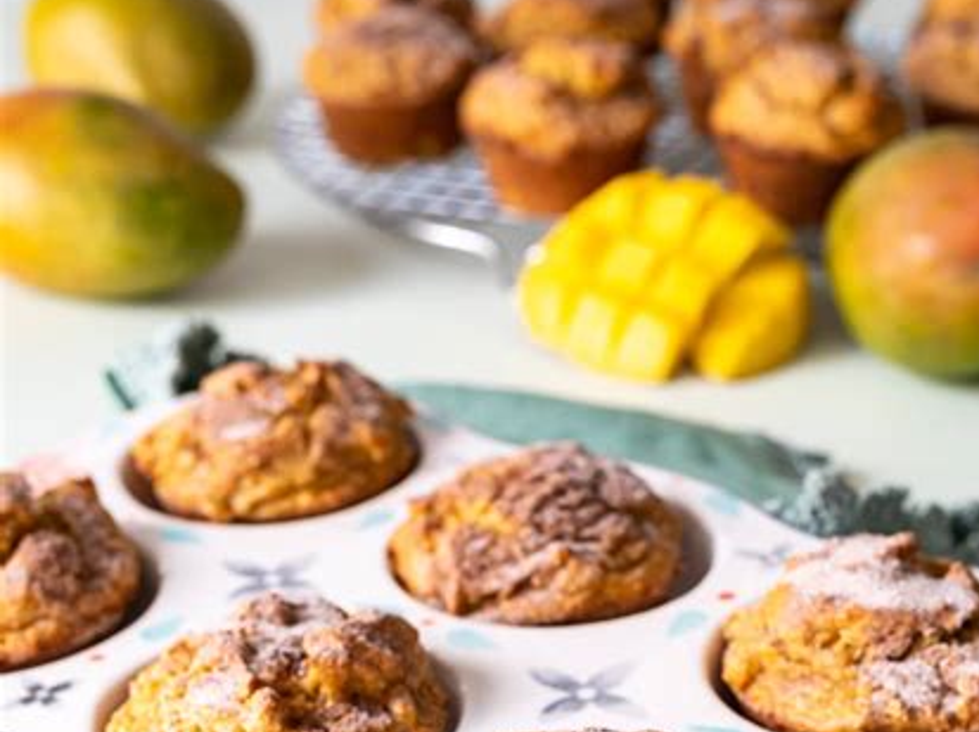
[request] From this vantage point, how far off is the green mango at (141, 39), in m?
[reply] It's about 1.167 m away.
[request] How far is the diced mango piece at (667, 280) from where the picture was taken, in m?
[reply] Around 1.011 m.
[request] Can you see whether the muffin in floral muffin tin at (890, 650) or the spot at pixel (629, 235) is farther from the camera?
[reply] The spot at pixel (629, 235) is further away.
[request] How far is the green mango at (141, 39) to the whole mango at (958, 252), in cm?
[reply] roughly 34.0 cm
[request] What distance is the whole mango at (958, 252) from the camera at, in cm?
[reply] 96.5 cm or so.
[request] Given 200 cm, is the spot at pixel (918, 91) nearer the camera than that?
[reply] yes
